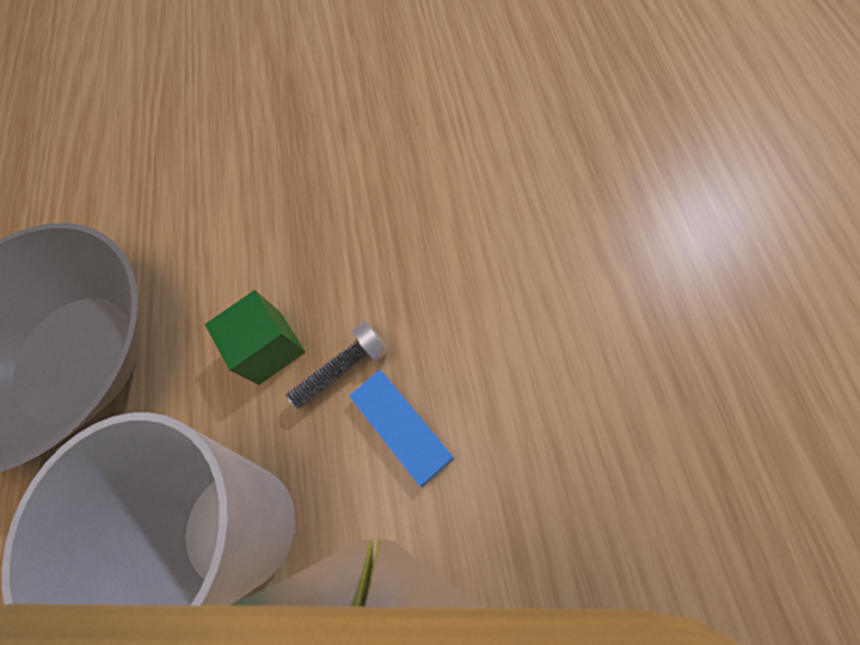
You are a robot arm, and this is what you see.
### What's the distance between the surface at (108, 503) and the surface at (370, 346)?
5 inches

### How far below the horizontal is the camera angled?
67°

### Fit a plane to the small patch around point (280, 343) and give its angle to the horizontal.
89°

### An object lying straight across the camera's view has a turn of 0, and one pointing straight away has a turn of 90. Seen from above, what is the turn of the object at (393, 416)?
50°

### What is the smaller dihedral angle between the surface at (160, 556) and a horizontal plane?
81°

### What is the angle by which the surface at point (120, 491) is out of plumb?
9°

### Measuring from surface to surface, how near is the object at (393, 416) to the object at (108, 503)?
2 inches

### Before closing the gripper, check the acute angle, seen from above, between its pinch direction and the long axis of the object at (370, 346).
38°

